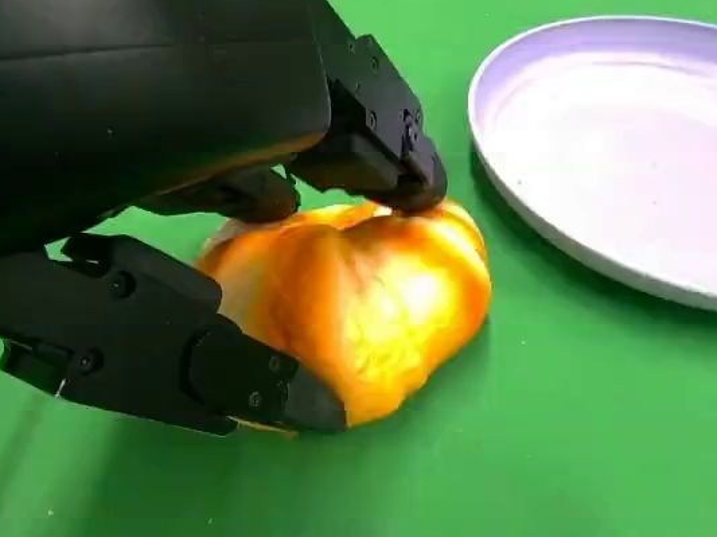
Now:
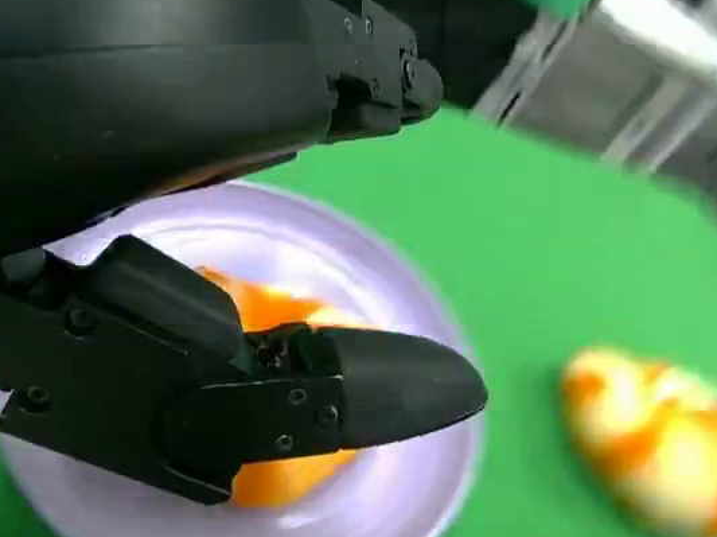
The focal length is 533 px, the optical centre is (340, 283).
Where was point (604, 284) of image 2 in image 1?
out of view
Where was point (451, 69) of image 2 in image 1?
out of view
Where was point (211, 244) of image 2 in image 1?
[593, 77]
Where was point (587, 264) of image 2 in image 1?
out of view
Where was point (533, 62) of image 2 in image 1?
out of view
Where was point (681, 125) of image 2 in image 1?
out of view
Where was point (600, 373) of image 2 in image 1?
out of view
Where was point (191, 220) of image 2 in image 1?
[570, 58]
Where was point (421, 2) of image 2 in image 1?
out of view
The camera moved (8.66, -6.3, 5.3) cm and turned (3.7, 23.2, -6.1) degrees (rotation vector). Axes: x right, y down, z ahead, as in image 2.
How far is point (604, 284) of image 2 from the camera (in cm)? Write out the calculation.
In image 1: out of view, so can't triangulate
Depth ≈ 39.5 cm
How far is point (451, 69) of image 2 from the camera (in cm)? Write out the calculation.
In image 1: out of view, so can't triangulate
Depth ≈ 92.9 cm
